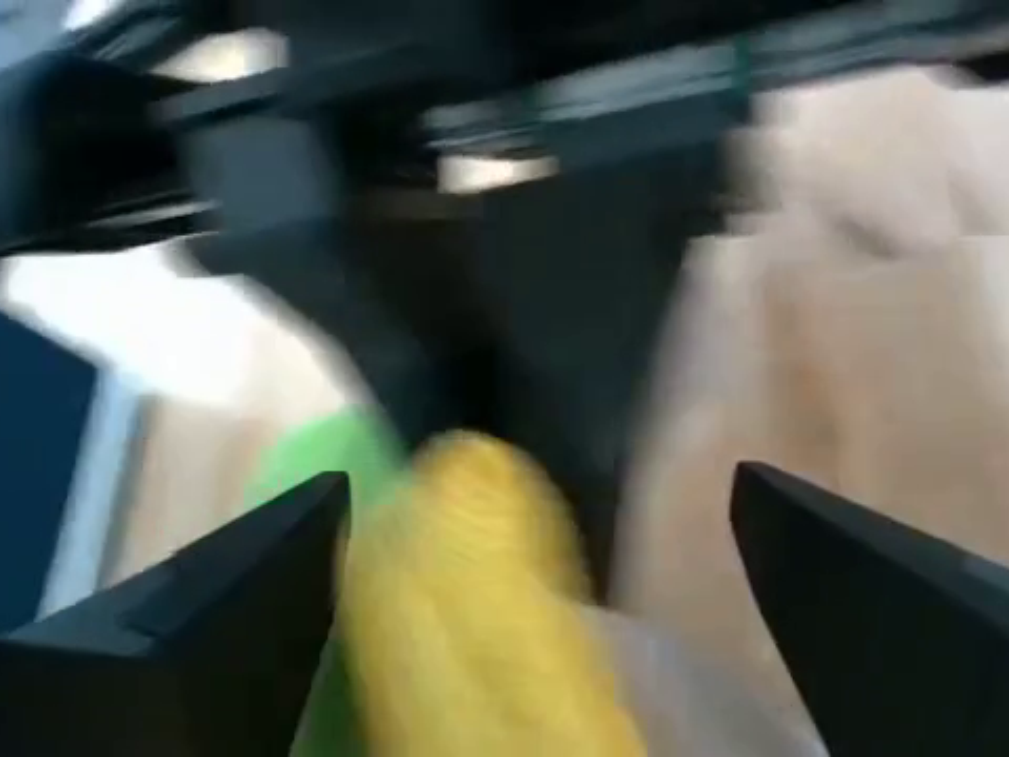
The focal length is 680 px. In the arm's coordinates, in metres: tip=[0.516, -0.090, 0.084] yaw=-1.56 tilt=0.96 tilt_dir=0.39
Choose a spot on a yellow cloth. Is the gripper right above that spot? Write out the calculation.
Yellow cloth: at (501, 633)
Where the gripper would land: (553, 507)
Gap right in the picture ≈ -0.003 m
Gap up in the picture ≈ -0.021 m
Picture right, in the arm's axes = (cos(yaw), sin(yaw)) = (cos(-1.56), sin(-1.56)) = (0.011, -1.000)
Picture up, in the arm's axes = (-sin(yaw), cos(yaw)) = (1.000, 0.011)
Move = gap right × picture right + gap up × picture up = -0.003 × (0.011, -1.000) + (-0.021) × (1.000, 0.011) = (-0.021, 0.003) m
Goal = tip + move = (0.516, -0.090) + (-0.021, 0.003) = (0.495, -0.087) m
Length of the move = √((-0.021)² + 0.003²) = 0.021 m
Lined up (within 0.02 m)? 0.021 ≥ 0.02, so no
